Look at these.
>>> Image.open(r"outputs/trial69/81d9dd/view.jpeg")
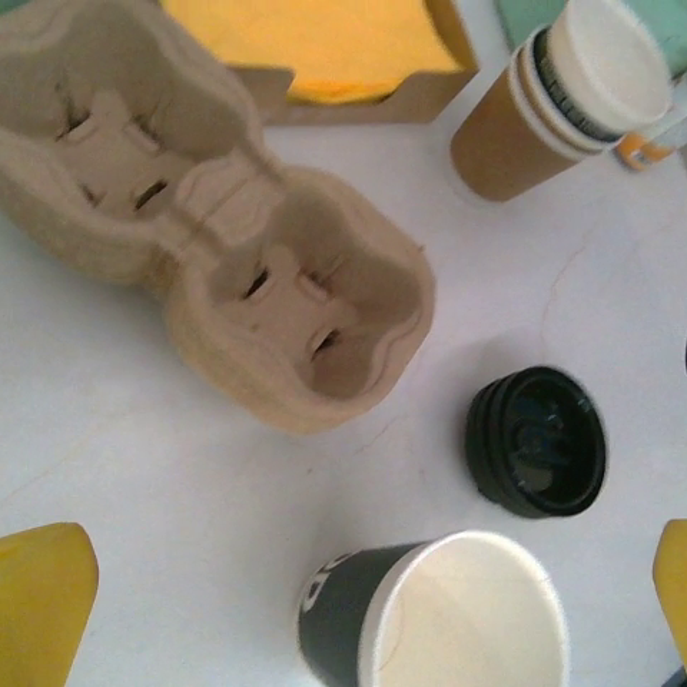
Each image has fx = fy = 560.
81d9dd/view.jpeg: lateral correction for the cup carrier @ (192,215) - left
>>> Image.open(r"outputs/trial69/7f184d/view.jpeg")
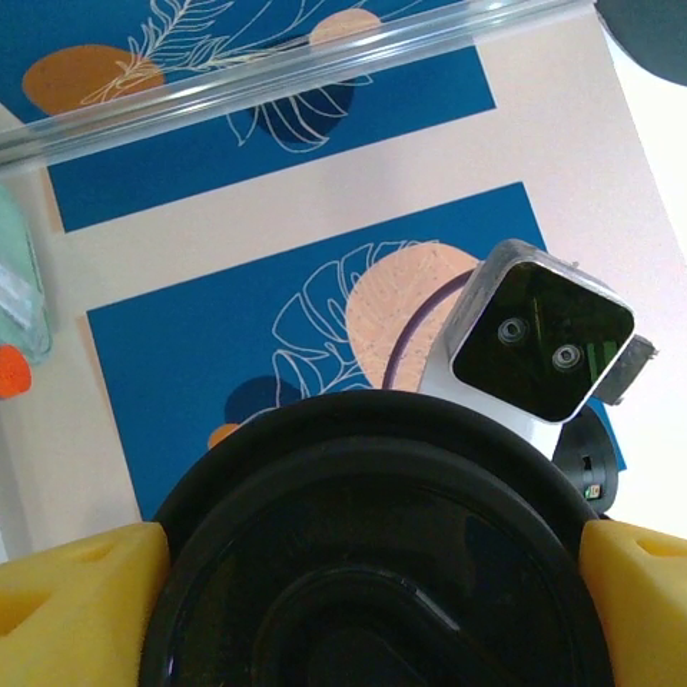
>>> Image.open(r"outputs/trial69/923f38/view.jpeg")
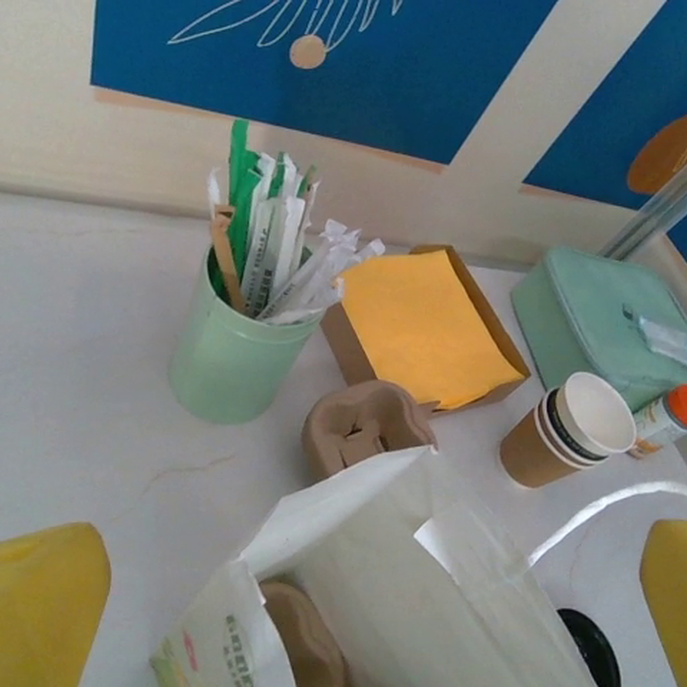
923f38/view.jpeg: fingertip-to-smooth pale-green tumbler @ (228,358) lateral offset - left by 111 mm
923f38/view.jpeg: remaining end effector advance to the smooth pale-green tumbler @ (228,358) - 324 mm
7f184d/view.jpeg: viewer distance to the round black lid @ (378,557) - 86 mm
